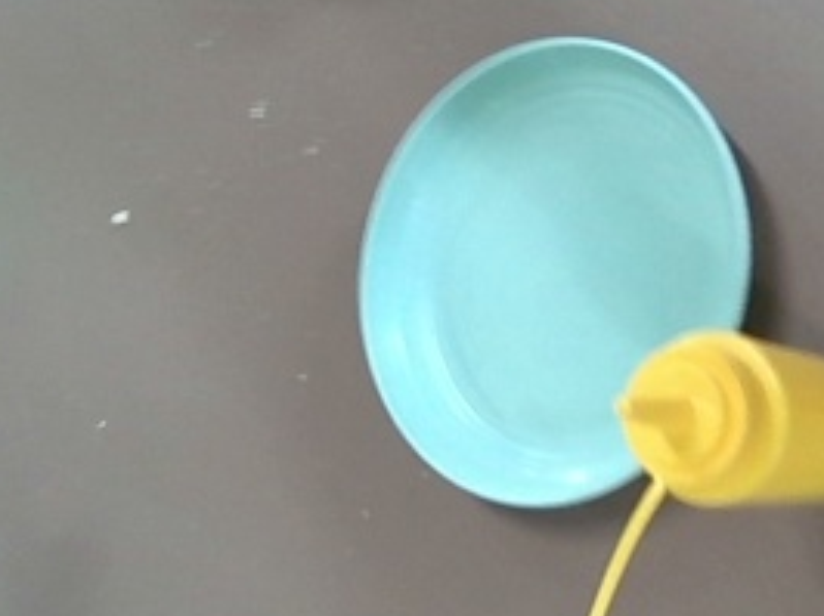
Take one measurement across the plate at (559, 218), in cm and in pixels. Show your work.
Real size ≈ 19.8 cm
Edges: (422, 454), (675, 75)
Size in pixels = √((675 − 422)² + (454 − 75)²) = 456 px
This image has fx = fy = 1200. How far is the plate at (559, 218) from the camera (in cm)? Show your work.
Depth = focal length × real size / size in pixels = 1200 × 19.8 / 456 = 52.1 cm
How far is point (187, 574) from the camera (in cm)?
65.6
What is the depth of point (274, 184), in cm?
64.4
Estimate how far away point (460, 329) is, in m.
0.552
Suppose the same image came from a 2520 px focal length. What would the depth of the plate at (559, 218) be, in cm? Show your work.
Depth = focal length × real size / size in pixels = 2520 × 19.8 / 456 = 109.4 cm
